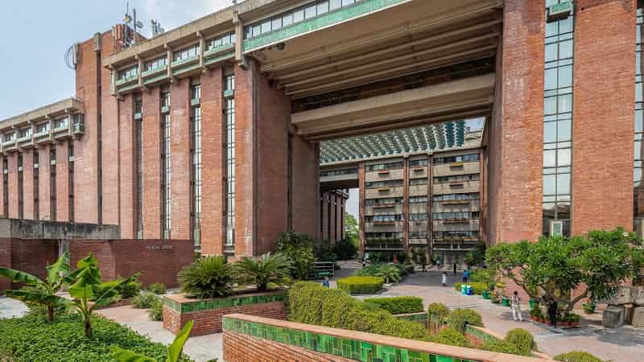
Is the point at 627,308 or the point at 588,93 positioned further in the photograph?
the point at 588,93

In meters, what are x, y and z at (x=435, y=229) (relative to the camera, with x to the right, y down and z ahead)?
(17.67, 7.55, 54.31)

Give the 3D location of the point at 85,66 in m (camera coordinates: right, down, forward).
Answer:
(-28.00, -13.60, 41.50)

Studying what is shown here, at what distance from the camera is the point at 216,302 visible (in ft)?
45.0

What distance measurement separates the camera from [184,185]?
3369cm

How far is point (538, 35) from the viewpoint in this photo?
2048cm

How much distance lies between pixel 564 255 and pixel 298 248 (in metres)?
20.5

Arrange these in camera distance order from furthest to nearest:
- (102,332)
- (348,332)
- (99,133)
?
1. (99,133)
2. (102,332)
3. (348,332)

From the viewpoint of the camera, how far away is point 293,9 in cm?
2839

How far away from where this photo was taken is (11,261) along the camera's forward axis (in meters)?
20.2

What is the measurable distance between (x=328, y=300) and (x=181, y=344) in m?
7.16

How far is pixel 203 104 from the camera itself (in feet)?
108

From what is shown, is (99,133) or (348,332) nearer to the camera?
(348,332)

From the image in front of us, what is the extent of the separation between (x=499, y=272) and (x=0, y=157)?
6679 centimetres

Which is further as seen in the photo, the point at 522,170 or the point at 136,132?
the point at 136,132

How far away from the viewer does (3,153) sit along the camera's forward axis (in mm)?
50719

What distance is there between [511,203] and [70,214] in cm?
4742

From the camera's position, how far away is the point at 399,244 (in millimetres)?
56656

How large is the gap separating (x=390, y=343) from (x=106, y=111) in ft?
144

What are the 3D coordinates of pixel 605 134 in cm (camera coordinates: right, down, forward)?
(1528, -249, 1886)

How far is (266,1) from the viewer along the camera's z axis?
28.6 m

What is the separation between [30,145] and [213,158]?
32.4 metres

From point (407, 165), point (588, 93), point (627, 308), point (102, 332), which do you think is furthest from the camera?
point (407, 165)
